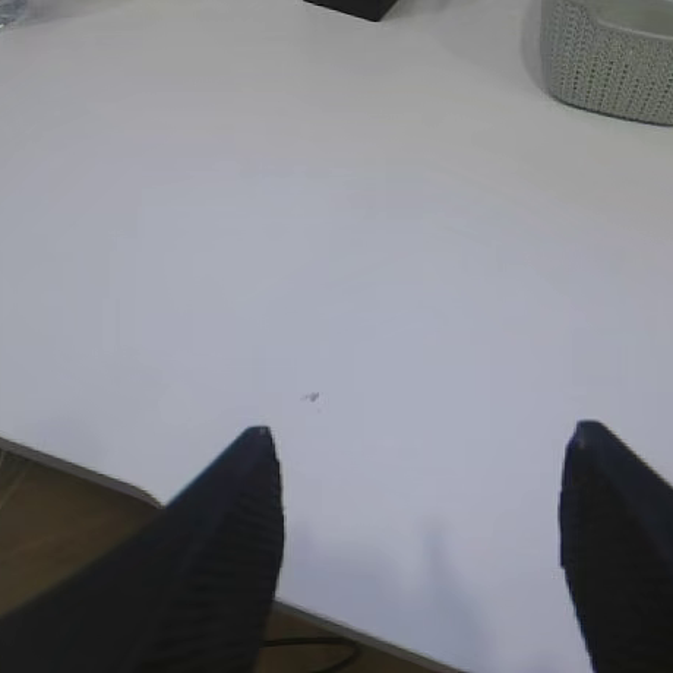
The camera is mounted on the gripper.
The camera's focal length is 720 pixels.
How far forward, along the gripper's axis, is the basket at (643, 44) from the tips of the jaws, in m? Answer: About 0.396 m
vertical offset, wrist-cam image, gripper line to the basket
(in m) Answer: Up by 0.026 m
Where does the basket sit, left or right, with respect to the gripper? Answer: Right
